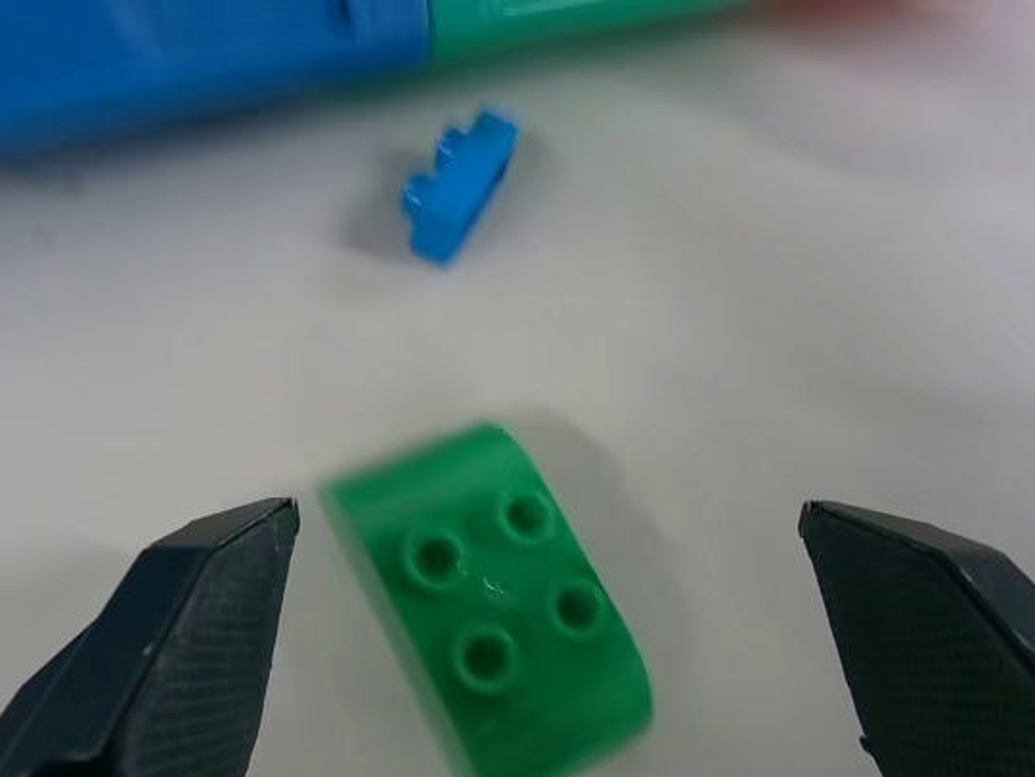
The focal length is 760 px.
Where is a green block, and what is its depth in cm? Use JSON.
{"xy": [513, 642], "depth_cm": 12.2}
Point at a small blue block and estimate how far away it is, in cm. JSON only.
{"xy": [446, 201], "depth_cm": 15.2}
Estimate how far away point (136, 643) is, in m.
0.06
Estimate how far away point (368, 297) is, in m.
0.15
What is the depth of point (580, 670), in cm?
12.3
